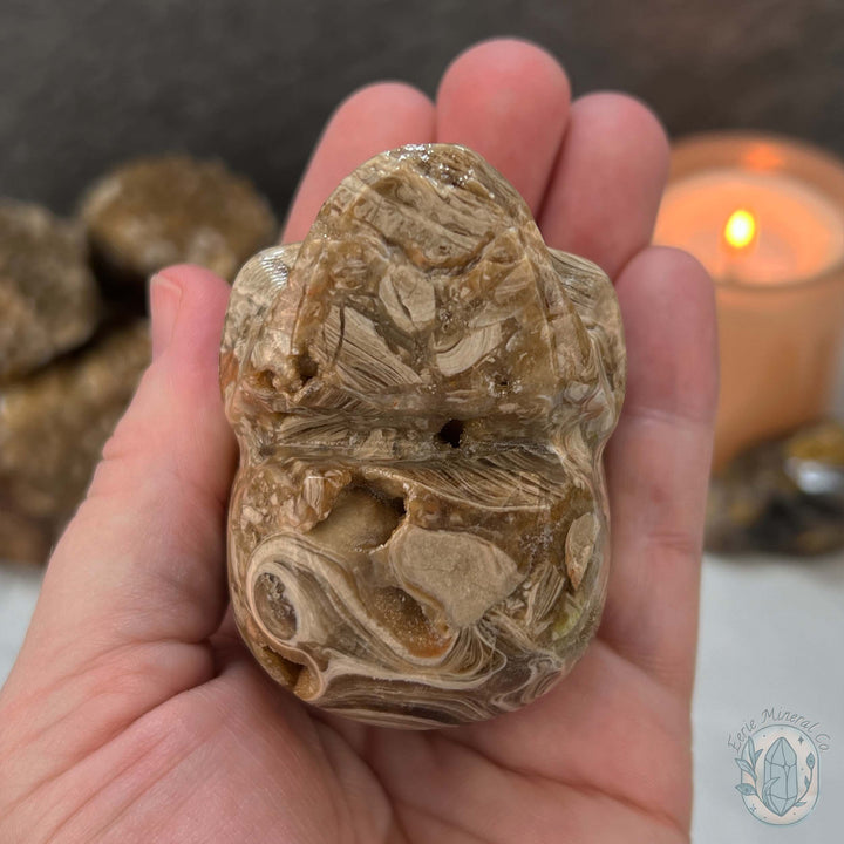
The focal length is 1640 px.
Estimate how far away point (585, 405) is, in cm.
22.4
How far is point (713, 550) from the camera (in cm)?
32.0
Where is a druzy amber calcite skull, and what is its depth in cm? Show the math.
Position in the image: (422, 449)
Edges: (413, 726), (431, 144)
Size in pixels = sqrt((431 - 413)**2 + (726 - 144)**2) = 582 px
True size ~ 7.7 cm
Distance from the camera = focal length * true size / size in pixels = 1640 * 7.7 / 582 = 21.7 cm
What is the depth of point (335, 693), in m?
0.220
